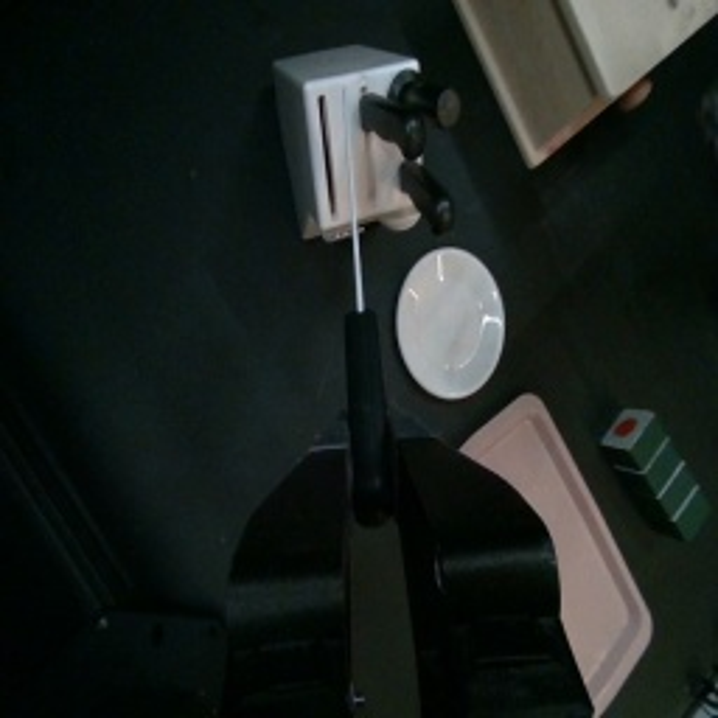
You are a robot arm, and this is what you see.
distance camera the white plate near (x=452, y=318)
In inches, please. Around 14.7in.
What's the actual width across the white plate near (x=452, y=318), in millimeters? Best guess: 93mm.
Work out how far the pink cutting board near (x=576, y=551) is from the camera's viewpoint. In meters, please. Maybe 0.389m.
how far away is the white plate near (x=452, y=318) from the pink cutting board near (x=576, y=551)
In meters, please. It's about 0.192m.
